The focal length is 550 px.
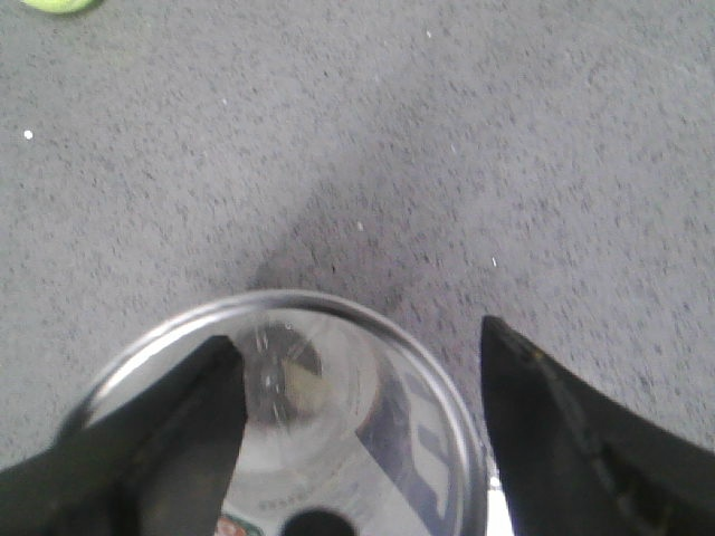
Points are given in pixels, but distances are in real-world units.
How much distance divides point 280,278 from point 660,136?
225mm

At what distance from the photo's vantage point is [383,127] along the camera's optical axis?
1.075 ft

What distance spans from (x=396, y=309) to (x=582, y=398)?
21.6cm

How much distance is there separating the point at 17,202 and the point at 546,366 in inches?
14.04

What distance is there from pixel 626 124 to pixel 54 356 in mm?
352

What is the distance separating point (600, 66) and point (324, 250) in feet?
0.628

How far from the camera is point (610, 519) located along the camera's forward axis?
7.1cm

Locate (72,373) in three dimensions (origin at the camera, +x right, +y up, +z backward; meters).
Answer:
(-0.164, -0.075, -0.317)

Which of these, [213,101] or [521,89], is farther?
[213,101]

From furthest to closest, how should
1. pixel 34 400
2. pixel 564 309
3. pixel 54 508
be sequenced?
pixel 34 400 > pixel 564 309 > pixel 54 508

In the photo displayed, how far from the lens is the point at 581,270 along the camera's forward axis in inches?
11.53

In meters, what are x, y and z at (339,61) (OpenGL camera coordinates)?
(-0.012, 0.113, -0.342)

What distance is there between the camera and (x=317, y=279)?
0.311 metres

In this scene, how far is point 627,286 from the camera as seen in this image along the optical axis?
28.8 centimetres

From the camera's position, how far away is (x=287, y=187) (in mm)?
327

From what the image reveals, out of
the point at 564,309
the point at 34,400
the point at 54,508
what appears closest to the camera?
the point at 54,508

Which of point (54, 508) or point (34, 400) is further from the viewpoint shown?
point (34, 400)

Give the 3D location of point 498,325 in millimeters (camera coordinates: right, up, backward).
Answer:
(30, -18, -118)

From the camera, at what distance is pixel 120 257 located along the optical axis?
1.082ft

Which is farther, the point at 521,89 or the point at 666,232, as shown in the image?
the point at 521,89

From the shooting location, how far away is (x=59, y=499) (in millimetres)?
62

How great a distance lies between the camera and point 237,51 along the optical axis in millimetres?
353

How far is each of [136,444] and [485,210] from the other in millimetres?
257
